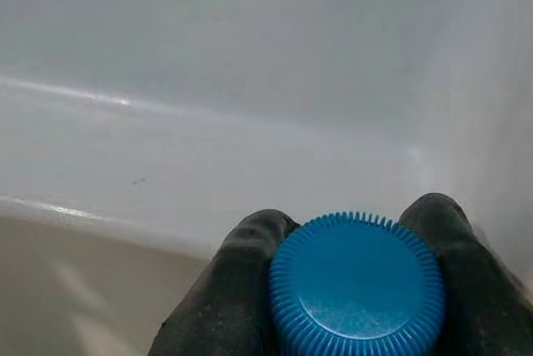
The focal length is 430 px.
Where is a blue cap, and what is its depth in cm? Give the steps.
Location: (357, 290)
Edge pixels: (272, 311), (444, 300)
Span in the image = √((444 − 272)² + (311 − 300)²) = 172 px
True span ≈ 2.7 cm
Depth = focal length × true span / span in the image = 430 × 2.7 / 172 = 6.8 cm
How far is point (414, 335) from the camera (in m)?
0.065
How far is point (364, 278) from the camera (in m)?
0.069
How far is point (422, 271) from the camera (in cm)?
7.0
